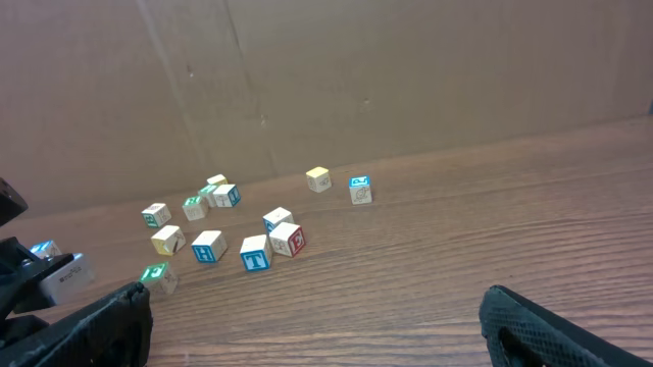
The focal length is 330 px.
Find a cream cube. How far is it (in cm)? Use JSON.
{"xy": [168, 240], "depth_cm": 46.9}
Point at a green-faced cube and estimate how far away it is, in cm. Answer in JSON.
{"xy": [155, 214], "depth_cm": 55.4}
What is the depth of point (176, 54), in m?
0.57
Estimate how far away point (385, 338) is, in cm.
28.5
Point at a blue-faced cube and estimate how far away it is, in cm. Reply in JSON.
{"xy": [209, 244], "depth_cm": 42.7}
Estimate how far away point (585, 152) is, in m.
0.50
